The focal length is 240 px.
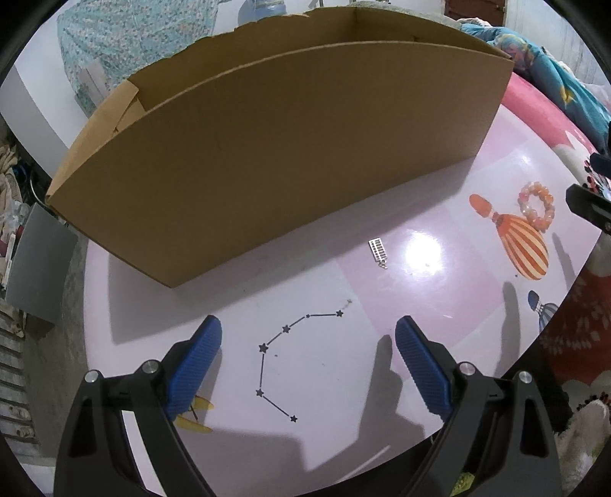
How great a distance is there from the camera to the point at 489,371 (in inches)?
3.93

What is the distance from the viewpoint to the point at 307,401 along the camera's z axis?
0.112 metres

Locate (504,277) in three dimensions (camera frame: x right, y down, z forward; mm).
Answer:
(140, 14, 121)

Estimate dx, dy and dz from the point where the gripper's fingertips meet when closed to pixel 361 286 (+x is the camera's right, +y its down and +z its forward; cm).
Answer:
(3.3, -1.8, 0.4)

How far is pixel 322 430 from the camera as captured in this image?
0.341 feet

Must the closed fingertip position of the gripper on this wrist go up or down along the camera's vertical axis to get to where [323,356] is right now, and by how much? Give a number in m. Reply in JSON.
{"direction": "down", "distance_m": 0.020}

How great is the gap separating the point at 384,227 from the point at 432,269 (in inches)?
1.64

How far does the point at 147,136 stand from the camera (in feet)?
0.194

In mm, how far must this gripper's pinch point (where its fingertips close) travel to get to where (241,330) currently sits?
39

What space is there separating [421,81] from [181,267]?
0.171 meters

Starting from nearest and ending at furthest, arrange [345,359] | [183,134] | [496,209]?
[183,134]
[345,359]
[496,209]

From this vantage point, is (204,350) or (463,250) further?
(463,250)

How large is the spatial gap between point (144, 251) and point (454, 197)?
0.213 m

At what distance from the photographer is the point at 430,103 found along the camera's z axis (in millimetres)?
95

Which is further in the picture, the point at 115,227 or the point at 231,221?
the point at 231,221

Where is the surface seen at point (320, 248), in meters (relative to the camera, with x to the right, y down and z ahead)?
(0.009, -0.005, 0.148)

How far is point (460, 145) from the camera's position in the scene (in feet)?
0.466

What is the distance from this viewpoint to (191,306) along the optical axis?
14.2 cm

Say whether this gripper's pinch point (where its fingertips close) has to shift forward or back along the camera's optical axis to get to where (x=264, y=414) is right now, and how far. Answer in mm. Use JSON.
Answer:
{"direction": "back", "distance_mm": 20}

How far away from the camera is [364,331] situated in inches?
4.88

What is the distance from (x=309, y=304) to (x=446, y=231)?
0.106 m

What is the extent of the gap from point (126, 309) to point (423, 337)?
8.00 inches

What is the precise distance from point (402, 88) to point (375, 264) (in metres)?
0.101

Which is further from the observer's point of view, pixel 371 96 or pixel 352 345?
pixel 352 345

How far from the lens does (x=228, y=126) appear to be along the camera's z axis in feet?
0.238

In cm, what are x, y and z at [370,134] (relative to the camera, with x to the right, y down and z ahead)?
(3.3, -6.2, 10.4)

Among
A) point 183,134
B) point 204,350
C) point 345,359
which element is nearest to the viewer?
point 183,134
